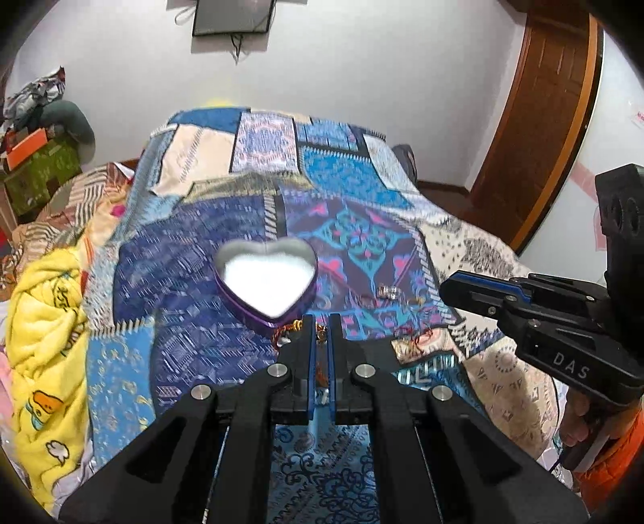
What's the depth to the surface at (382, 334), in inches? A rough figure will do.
Close to 9 in.
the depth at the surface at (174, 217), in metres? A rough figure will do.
Looks like 0.27 m.
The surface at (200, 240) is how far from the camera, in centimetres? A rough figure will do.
Around 26 cm.
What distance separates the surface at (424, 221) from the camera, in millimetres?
The camera is 401 mm from the surface at (424, 221).
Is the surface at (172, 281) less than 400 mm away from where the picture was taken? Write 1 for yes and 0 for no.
1
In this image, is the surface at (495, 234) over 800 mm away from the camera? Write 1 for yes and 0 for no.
1
